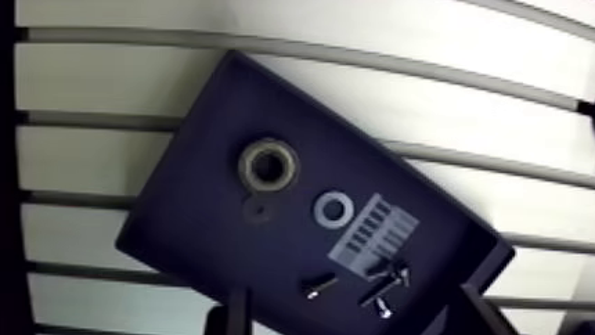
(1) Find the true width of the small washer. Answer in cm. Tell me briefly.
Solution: 2.3cm or so.
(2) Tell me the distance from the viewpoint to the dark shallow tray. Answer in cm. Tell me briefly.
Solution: 29.5cm from the camera.
